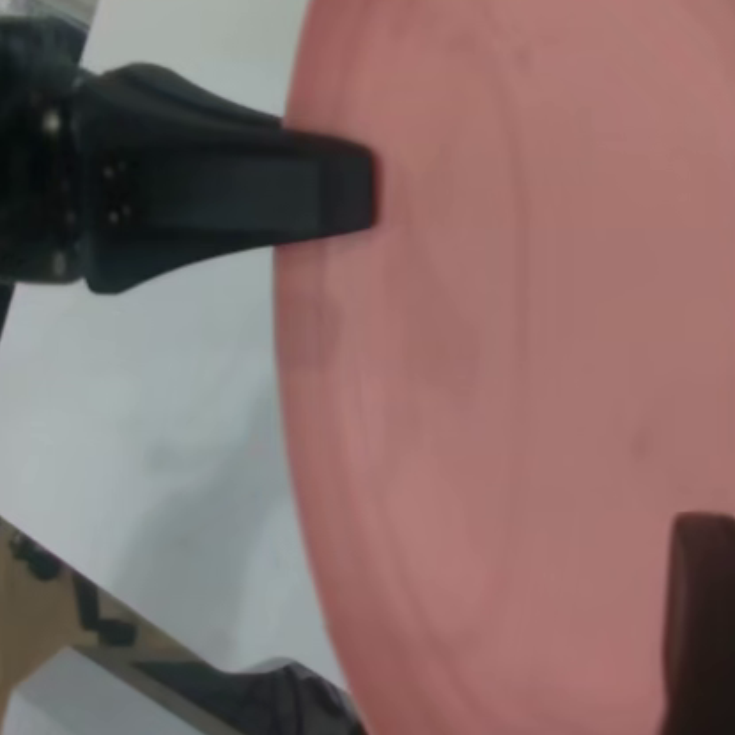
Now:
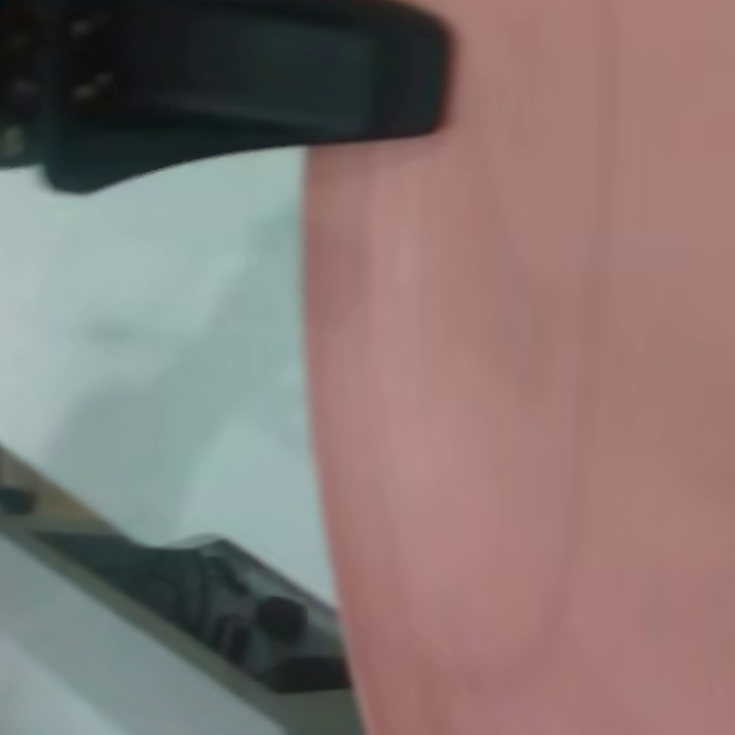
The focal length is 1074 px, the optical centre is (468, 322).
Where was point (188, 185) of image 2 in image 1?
[245, 336]
